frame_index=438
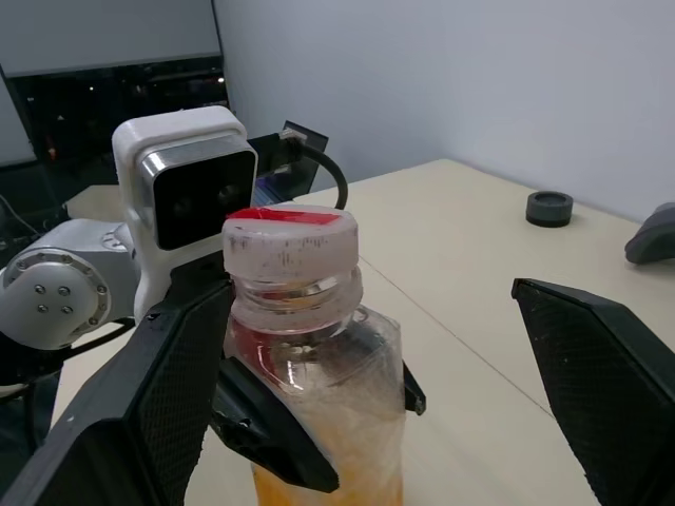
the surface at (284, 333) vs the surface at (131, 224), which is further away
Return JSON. {"result": "surface at (131, 224)"}
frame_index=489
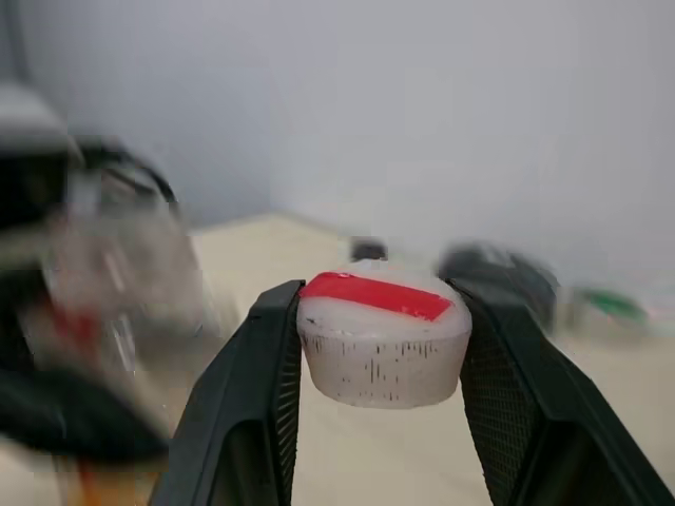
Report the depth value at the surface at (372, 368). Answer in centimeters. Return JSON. {"result_cm": 7.6}
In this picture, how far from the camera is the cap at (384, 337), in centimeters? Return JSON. {"result_cm": 7.4}
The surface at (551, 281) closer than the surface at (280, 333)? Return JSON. {"result": false}
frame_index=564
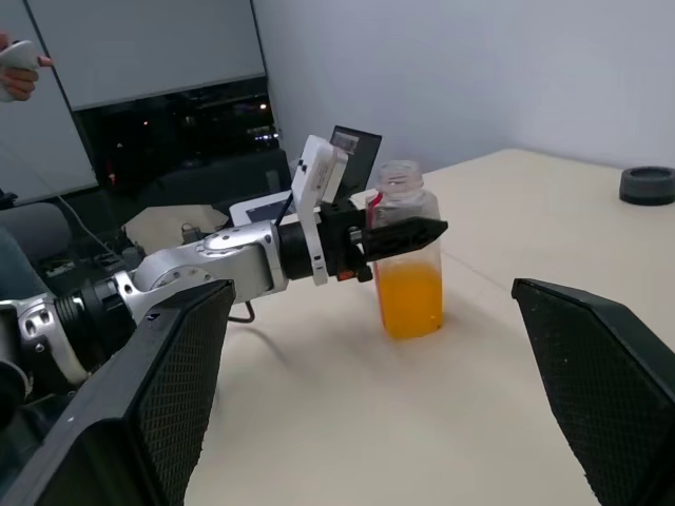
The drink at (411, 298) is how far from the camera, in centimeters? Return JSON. {"result_cm": 37.9}
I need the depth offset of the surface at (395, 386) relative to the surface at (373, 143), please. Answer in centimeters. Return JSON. {"result_cm": -63.1}
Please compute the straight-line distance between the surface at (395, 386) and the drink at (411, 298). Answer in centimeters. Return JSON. {"result_cm": 7.9}
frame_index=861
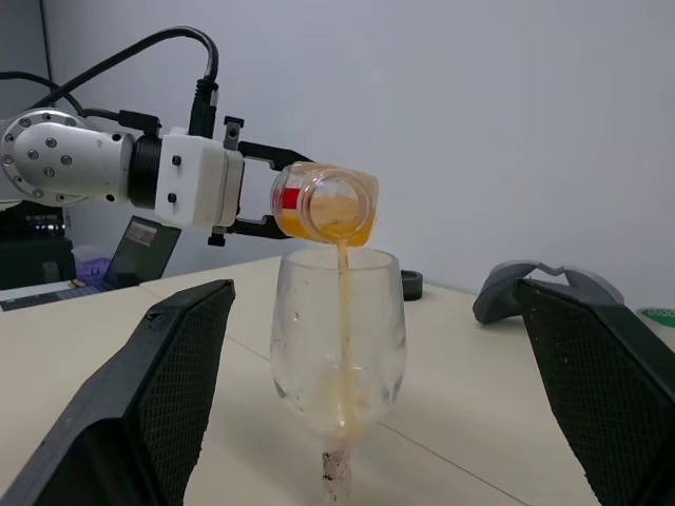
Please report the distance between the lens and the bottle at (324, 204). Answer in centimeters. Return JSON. {"result_cm": 21.7}
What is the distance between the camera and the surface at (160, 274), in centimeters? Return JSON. {"result_cm": 88.8}
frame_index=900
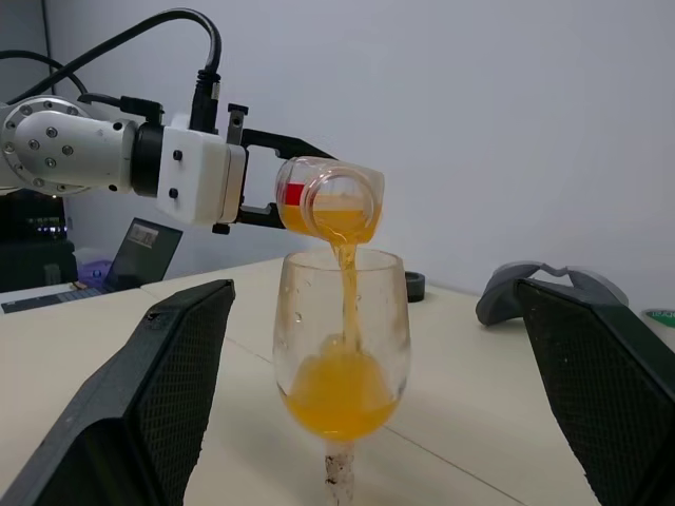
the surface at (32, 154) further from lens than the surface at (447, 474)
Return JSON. {"result": false}
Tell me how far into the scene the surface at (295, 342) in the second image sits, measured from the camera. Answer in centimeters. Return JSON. {"result_cm": 7.7}
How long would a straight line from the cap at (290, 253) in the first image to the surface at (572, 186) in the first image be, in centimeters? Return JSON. {"result_cm": 67.7}
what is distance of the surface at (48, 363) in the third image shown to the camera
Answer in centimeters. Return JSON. {"result_cm": 28.1}
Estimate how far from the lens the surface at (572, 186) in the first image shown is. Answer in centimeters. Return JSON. {"result_cm": 64.8}
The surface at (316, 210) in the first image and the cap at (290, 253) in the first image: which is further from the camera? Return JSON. {"result": "surface at (316, 210) in the first image"}
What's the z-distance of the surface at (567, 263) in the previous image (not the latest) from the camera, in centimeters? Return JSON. {"result_cm": 56.9}
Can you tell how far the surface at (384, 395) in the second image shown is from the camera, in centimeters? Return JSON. {"result_cm": 8.0}
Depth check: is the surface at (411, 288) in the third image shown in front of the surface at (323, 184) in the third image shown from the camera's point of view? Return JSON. {"result": false}
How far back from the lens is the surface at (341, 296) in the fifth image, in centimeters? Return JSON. {"result_cm": 18.5}
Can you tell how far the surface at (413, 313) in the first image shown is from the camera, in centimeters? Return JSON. {"result_cm": 45.2}
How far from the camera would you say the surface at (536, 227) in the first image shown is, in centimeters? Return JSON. {"result_cm": 58.9}
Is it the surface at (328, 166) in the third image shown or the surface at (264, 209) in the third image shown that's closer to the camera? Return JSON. {"result": "surface at (328, 166) in the third image shown"}
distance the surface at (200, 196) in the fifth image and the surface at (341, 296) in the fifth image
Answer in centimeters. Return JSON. {"result_cm": 8.6}
